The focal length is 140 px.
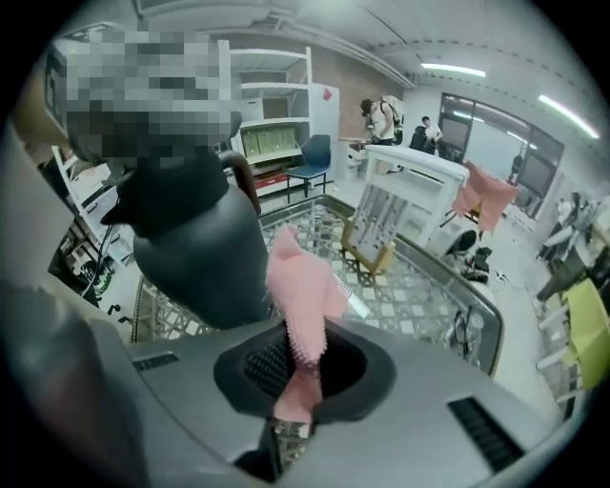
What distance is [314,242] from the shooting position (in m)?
0.332

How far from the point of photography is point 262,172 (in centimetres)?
207.0

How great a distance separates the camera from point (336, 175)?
256.1 centimetres

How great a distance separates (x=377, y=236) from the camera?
234 mm

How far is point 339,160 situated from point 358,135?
1181 mm

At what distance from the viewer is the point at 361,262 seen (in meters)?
0.275

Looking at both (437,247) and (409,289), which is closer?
(409,289)

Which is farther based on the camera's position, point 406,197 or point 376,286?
point 406,197

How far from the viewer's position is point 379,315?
0.205 m

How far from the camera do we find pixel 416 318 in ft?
0.624

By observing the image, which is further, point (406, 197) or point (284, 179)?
point (284, 179)

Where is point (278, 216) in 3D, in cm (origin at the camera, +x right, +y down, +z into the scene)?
(-9.0, -8.1, 41.0)

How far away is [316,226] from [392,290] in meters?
0.234

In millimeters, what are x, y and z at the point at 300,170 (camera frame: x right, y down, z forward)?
(-103, -879, 1581)

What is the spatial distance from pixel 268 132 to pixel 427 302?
86.44 inches

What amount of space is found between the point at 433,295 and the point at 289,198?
1808 mm

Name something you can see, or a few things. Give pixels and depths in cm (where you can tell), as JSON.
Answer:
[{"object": "pink cloth", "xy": [300, 286]}, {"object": "small slatted rack", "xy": [366, 253], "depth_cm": 26.1}, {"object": "dark grey kettle", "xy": [200, 257]}]

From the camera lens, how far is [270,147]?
5.552ft
